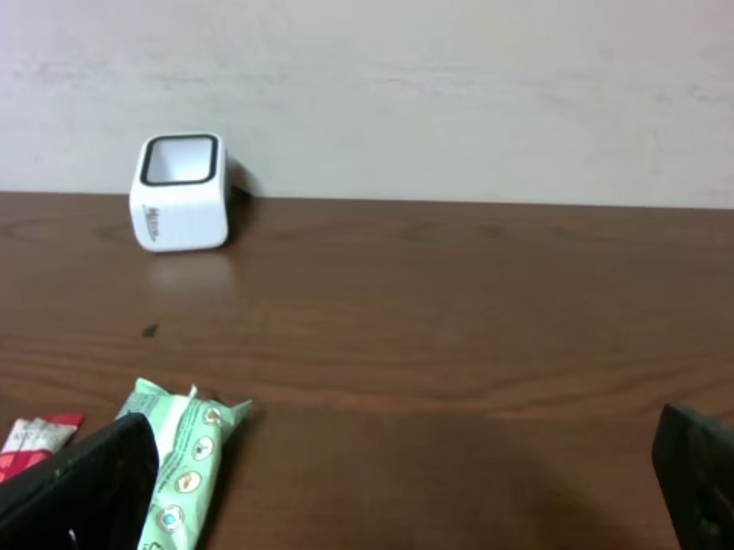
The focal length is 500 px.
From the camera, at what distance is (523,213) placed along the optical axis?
57.9cm

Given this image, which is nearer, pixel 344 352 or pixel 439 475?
pixel 439 475

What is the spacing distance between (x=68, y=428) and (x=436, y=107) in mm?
456

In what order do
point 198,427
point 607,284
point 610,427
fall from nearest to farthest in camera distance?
point 198,427, point 610,427, point 607,284

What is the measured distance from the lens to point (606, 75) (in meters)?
0.524

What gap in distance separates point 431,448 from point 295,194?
0.412m

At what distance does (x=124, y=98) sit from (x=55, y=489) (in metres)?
0.607

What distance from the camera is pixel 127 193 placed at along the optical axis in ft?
2.106

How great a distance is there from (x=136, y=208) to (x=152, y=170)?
0.054 meters

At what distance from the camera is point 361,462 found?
11.25 inches

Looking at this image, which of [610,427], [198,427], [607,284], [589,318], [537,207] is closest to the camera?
[198,427]

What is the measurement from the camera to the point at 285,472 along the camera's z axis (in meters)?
0.282

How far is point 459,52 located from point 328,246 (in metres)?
0.252

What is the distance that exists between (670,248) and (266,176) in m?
0.465

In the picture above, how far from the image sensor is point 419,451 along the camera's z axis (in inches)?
11.48

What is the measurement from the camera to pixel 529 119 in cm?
55.5

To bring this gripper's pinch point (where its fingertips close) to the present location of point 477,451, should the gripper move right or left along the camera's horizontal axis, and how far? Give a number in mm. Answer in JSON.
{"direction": "right", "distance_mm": 60}

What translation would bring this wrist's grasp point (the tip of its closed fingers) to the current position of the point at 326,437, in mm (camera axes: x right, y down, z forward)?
(-30, 64, 207)

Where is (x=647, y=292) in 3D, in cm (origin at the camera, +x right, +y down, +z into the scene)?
(25.2, 1.6, 42.9)

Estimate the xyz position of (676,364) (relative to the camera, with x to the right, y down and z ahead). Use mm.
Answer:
(226, 65, 348)

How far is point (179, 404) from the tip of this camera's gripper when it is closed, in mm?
226

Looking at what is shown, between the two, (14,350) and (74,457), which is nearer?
(74,457)

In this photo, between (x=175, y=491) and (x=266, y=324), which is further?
(x=266, y=324)

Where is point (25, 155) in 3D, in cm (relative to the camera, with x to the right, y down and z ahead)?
(-41.7, -14.7, 62.7)

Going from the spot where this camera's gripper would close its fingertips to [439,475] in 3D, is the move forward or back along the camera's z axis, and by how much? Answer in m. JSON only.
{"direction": "forward", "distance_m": 0.182}

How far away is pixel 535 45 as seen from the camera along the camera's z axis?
0.515 metres

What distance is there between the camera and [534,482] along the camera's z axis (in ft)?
0.887
